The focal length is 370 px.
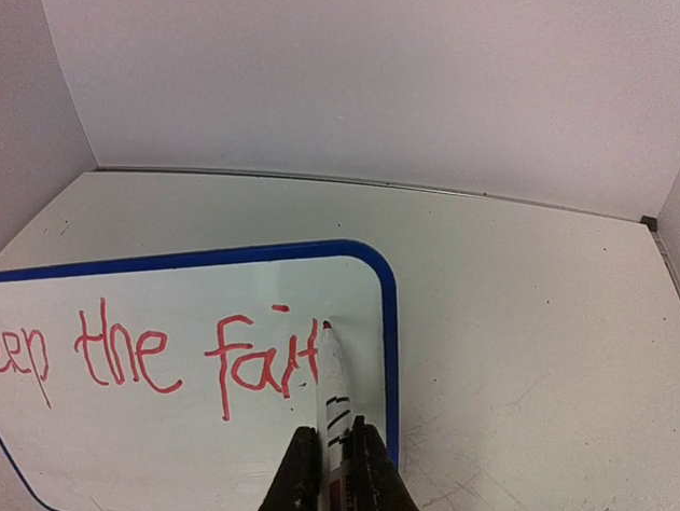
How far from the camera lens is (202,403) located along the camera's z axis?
0.524 ft

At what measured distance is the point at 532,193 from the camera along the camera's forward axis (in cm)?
51.3

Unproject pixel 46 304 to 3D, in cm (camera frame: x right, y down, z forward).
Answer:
(-15.0, 2.5, 14.9)

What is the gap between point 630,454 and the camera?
0.730 feet

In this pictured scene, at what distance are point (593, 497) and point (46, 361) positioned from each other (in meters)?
0.395

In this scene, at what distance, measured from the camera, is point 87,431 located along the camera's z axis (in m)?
0.168

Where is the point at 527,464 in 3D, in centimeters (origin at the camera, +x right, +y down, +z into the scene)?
(15.1, 16.7, 24.0)

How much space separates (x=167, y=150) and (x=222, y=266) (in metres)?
0.639

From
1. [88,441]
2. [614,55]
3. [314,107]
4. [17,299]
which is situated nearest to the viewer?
[17,299]

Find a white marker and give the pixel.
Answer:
(333,389)

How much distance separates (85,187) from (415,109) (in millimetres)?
668

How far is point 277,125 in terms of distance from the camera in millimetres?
568

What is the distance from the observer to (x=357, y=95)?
0.497 m

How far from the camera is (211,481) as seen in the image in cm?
17.2

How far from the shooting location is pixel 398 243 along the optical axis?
44.6 centimetres

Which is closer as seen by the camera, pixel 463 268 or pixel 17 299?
pixel 17 299

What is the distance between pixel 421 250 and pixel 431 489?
26.9 cm

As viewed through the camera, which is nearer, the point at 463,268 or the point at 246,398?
the point at 246,398
